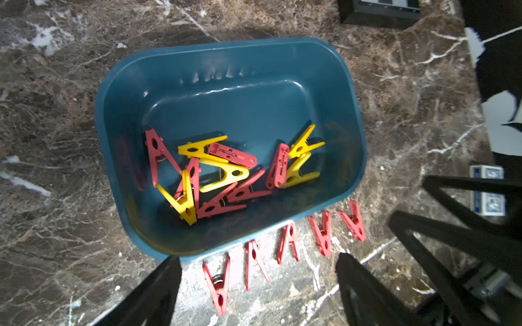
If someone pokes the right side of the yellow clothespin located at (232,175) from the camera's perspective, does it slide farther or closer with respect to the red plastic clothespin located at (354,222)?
farther
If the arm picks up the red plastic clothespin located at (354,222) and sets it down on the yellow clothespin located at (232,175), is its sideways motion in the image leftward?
yes
